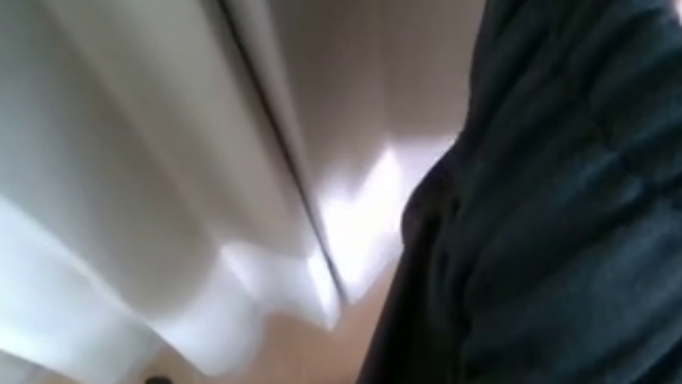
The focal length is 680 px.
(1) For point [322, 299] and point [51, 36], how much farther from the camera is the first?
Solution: 56.2 cm
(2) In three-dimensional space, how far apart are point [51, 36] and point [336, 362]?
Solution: 82.4 cm
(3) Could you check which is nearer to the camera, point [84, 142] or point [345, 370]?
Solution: point [84, 142]
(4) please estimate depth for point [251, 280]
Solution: 113.1 cm
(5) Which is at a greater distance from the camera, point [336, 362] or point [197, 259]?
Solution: point [336, 362]
